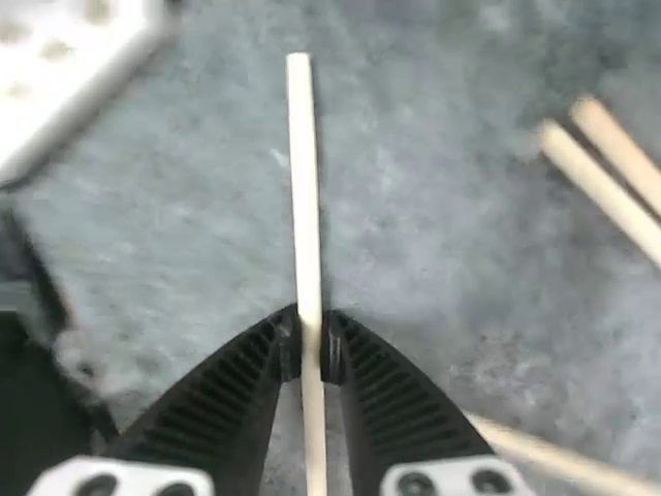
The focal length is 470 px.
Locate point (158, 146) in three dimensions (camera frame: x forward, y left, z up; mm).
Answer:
(119, 42, 24)

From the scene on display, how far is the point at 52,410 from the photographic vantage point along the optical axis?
130 mm

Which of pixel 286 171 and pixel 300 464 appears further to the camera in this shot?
pixel 300 464

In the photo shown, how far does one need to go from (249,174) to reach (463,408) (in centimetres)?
9.5

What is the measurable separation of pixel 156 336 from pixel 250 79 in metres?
0.076

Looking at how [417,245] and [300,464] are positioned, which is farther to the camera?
[300,464]

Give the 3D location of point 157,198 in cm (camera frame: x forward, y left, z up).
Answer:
(12.3, 4.4, 1.1)

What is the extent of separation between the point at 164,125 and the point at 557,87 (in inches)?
3.75

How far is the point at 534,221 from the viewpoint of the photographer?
0.398ft

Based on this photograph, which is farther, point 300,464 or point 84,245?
point 300,464

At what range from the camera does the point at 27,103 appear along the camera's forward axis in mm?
113

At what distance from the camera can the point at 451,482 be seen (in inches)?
2.84

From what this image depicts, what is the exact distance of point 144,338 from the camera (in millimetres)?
135

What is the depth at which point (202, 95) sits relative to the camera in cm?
11.5

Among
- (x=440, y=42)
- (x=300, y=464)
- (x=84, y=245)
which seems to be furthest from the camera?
(x=300, y=464)

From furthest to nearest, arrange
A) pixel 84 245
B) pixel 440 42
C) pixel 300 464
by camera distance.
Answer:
pixel 300 464
pixel 84 245
pixel 440 42

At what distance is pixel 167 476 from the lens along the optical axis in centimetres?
7.1

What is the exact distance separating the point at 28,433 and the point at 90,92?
87mm

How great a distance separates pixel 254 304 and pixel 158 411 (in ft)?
0.152

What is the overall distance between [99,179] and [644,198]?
13.8cm

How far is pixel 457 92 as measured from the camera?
0.111m

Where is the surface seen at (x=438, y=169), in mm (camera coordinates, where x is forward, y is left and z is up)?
(118, -29, 18)

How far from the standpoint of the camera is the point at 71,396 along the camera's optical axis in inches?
5.41
